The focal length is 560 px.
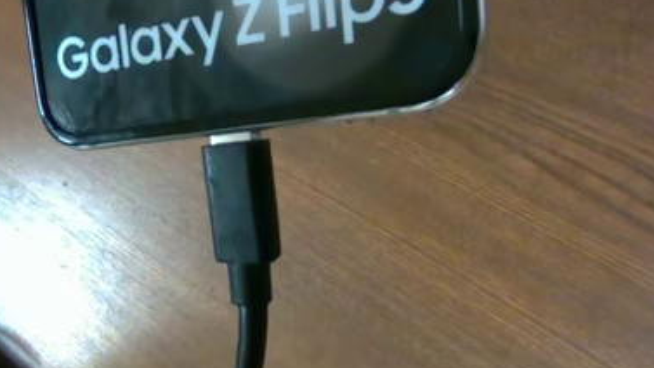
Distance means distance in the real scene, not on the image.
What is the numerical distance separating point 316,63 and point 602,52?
287mm

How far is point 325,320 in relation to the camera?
0.349 m

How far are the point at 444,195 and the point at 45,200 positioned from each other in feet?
0.981

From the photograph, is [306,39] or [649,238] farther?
[649,238]

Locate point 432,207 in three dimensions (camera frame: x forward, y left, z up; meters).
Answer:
(0.336, -0.060, -0.014)

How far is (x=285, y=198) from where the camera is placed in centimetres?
36.2

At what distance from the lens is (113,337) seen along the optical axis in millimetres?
392

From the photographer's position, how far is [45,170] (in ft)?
1.376

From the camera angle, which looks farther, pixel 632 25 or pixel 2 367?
pixel 2 367

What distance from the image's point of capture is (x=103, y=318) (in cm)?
39.6

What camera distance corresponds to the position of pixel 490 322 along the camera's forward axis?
323mm

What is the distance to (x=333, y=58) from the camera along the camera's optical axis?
74 mm

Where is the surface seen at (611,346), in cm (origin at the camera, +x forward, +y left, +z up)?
(30.6, -14.4, -8.3)

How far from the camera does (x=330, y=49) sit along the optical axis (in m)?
0.074

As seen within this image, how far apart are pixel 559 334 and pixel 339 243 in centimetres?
12.8

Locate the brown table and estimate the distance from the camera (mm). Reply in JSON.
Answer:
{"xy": [602, 240], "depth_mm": 311}

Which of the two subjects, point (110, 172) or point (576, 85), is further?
point (110, 172)
